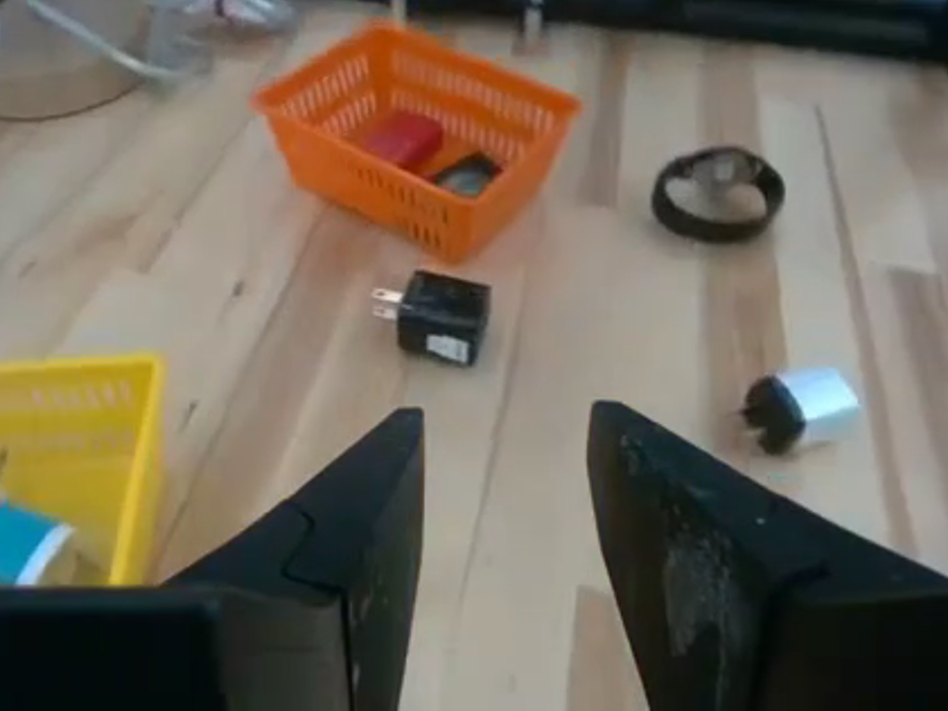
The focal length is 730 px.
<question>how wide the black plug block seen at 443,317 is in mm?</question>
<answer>38</answer>
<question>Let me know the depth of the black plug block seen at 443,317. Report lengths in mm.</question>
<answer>334</answer>
